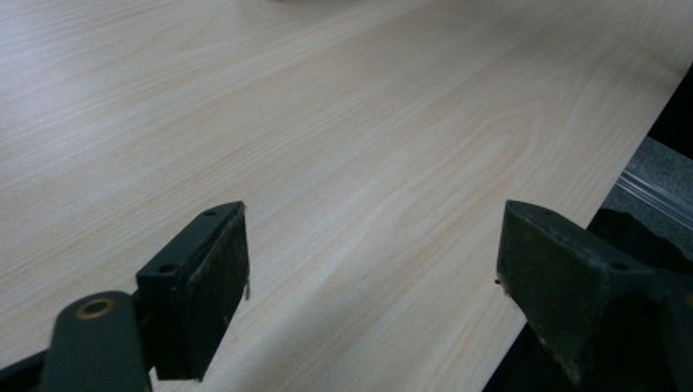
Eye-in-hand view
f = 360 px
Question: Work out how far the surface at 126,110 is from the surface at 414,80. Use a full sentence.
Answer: Between the surface at 126,110 and the surface at 414,80, the distance is 0.171 metres.

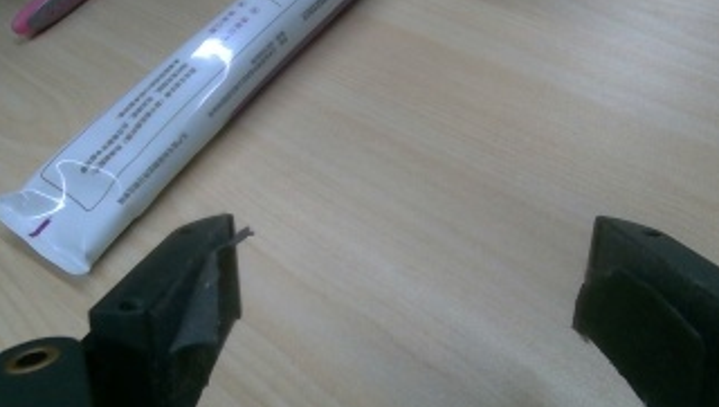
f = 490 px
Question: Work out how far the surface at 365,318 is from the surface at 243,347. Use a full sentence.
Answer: Between the surface at 365,318 and the surface at 243,347, the distance is 0.036 metres.

